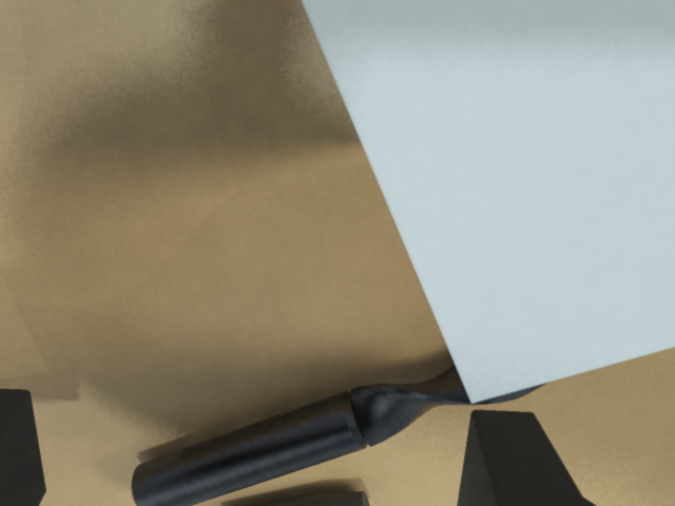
Prompt: Does the spot at column 269, row 465 sit beyond the 6 cm mark from the camera?
Response: yep

Prompt: Tell me how far into the scene the spot at column 339, row 480 sits, measured from the camera. Answer in cm. Round it.
Response: 14

Prompt: Depth of the spot at column 123, row 339 from the viewer in cm? Round it.
Response: 12

Prompt: i need the depth for the spot at column 264, row 136
Answer in cm. Round it.
Response: 10

Prompt: Which object, the spot at column 228, row 397 or the spot at column 109, row 176, has more distance to the camera?
Response: spot at column 228, row 397

Prompt: distance from camera to the spot at column 452, row 466 in cm? Round it.
Response: 14

Prompt: If you measured straight from the spot at column 339, row 480 to the spot at column 452, row 466 with a ruler, what would you get in cm? Round it.
Response: 2

